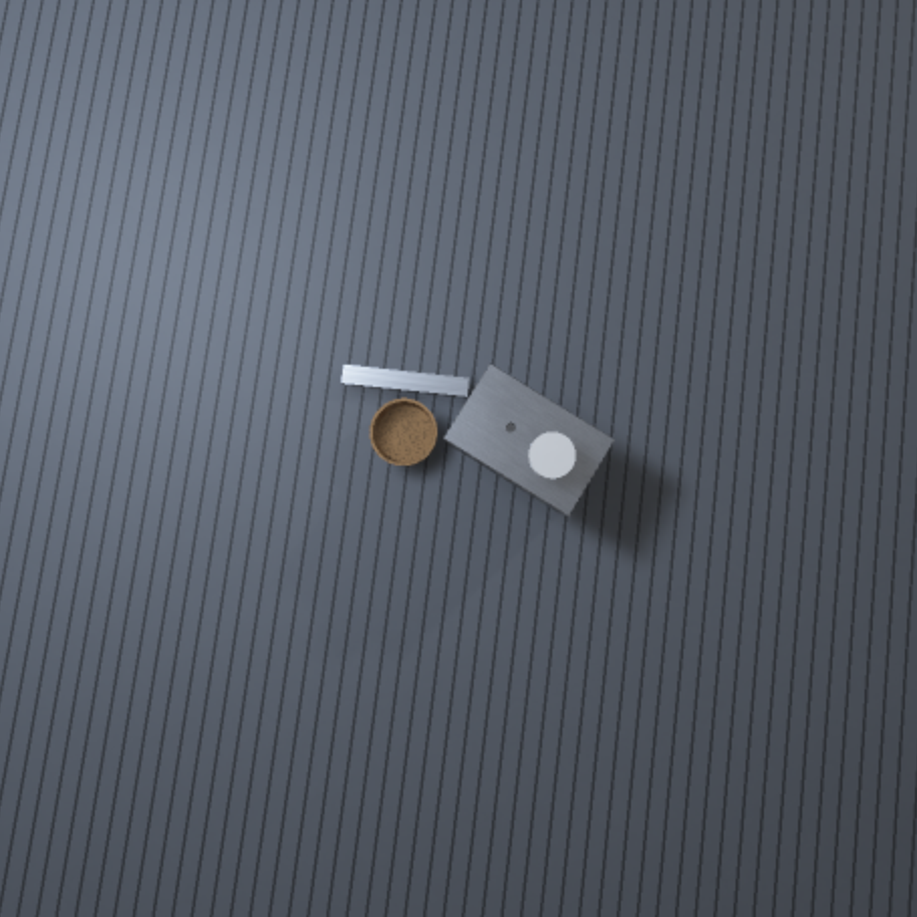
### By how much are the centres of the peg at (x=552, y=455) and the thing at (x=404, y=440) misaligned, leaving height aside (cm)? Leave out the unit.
7.9

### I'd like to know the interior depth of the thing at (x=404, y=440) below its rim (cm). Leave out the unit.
1.1

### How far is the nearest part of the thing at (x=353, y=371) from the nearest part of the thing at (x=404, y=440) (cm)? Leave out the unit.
0.6

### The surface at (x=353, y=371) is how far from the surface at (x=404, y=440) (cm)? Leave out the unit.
4.8

